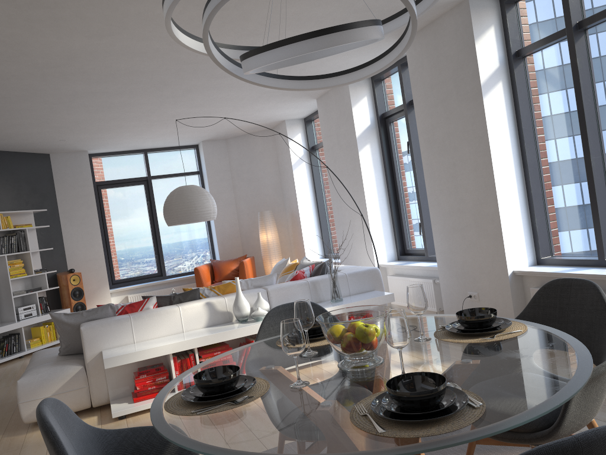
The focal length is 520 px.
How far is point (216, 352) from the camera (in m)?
4.461
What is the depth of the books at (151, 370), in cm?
431.7
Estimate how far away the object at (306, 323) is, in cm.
215.1
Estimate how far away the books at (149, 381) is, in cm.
433.6
